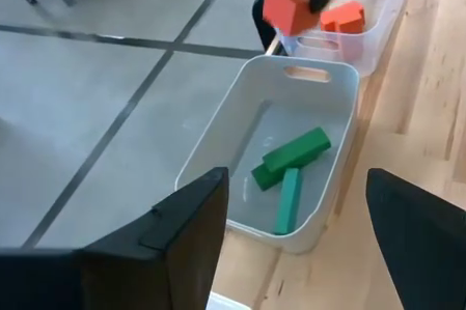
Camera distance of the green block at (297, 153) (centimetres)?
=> 36.9
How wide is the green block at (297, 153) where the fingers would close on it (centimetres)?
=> 3.0
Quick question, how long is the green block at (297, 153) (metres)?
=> 0.074
